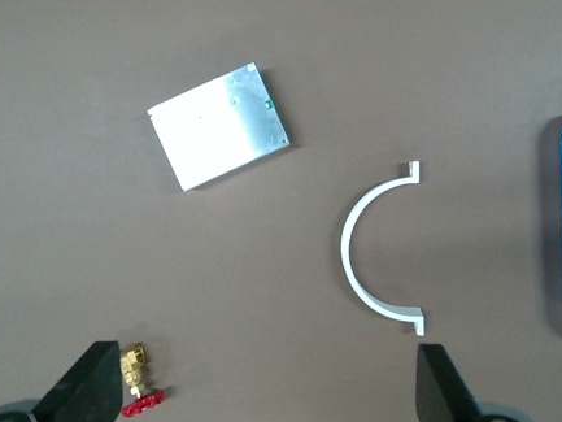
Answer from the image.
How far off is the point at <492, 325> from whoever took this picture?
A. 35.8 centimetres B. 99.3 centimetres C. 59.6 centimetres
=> C. 59.6 centimetres
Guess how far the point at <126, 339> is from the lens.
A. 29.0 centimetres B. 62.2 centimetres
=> B. 62.2 centimetres
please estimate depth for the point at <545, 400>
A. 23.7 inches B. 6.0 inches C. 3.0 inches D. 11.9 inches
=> A. 23.7 inches
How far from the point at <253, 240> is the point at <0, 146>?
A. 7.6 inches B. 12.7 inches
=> B. 12.7 inches
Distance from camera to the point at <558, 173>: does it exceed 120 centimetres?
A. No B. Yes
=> A. No
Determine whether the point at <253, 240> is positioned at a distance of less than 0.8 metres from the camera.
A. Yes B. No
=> A. Yes
